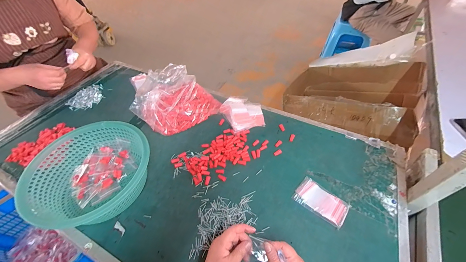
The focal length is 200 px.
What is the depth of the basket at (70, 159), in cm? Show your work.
Opposite edges: (14, 200), (149, 155)
True size ≈ 37.0 cm
Apparent size = √((149 - 14)² + (200 - 155)²) = 142 px
Depth = focal length · true size / apparent size = 200 · 37.0 / 142 = 52.1 cm
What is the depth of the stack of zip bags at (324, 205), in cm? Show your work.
Opposite edges: (297, 186), (345, 218)
True size ≈ 13.8 cm
Apparent size = √((345 - 297)² + (218 - 186)²) = 58 px
Depth = focal length · true size / apparent size = 200 · 13.8 / 58 = 47.6 cm
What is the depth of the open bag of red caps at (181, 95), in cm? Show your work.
Opposite edges: (139, 74), (190, 127)
True size ≈ 25.4 cm
Apparent size = √((190 - 139)² + (127 - 74)²) = 74 px
Depth = focal length · true size / apparent size = 200 · 25.4 / 74 = 68.6 cm
